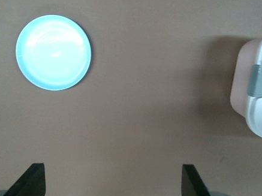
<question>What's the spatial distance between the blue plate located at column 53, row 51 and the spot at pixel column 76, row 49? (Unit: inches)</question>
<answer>2.3</answer>
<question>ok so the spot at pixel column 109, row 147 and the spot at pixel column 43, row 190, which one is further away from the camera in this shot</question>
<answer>spot at pixel column 109, row 147</answer>
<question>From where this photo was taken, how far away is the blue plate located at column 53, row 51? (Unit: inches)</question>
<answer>22.5</answer>
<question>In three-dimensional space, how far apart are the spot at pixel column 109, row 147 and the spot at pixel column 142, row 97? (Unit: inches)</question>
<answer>6.4</answer>
